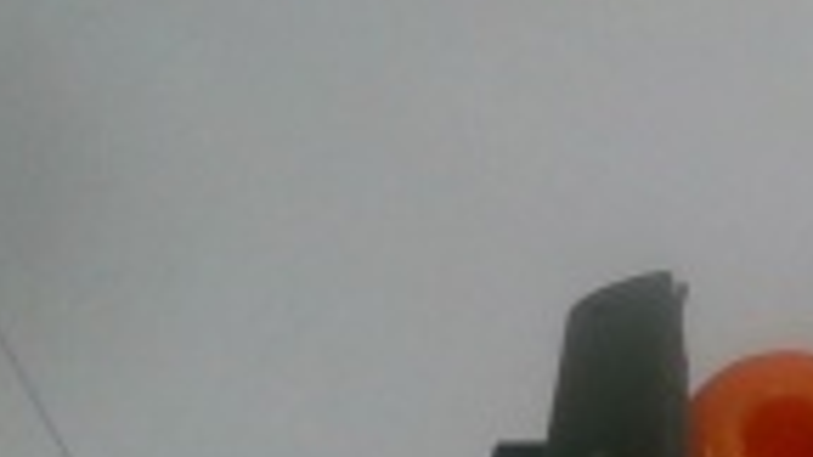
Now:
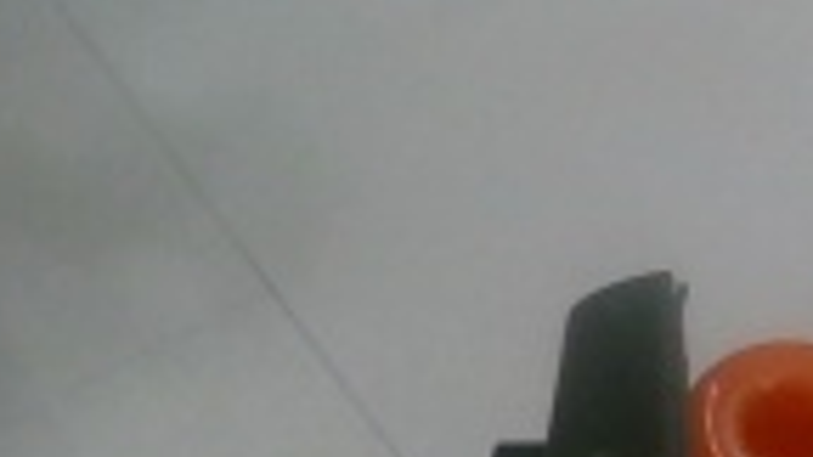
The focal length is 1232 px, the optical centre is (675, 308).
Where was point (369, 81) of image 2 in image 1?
[144, 24]
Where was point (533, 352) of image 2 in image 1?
[323, 394]
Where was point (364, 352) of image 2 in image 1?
[103, 408]
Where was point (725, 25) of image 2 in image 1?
out of view
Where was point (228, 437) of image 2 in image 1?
out of view
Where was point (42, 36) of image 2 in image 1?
out of view
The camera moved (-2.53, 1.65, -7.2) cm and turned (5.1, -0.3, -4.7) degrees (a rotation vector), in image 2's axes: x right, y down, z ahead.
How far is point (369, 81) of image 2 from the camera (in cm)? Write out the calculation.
Same point in image 1: (144, 24)
Lens distortion: small
Corrected for the turn = (144, 24) rotated by (-5.1, 0.3, 4.7) degrees = (181, 97)
Disparity in x = 181 - 369 = -188 px
Pixels from centre = 181 - 675 = -494 px
Depth = (focal length * move right - pixels from centre * move ahead) / disparity = (1232 * (-2.53) - (-494) * (-7.2)) / (-188) = (-3116.96 - 3556.8) / (-188) = -6673.76 / (-188) = 35.5 cm
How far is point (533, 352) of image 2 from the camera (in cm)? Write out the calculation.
Same point in image 1: (323, 394)
Lens distortion: small
Corrected for the turn = (323, 394) rotated by (-5.1, 0.3, 4.7) degrees = (316, 476)
Disparity in x = 316 - 533 = -217 px
Pixels from centre = 316 - 675 = -359 px
Depth = (focal length * move right - pixels from centre * move ahead) / disparity = (1232 * (-2.53) - (-359) * (-7.2)) / (-217) = (-3116.96 - 2584.8) / (-217) = -5701.76 / (-217) = 26.3 cm
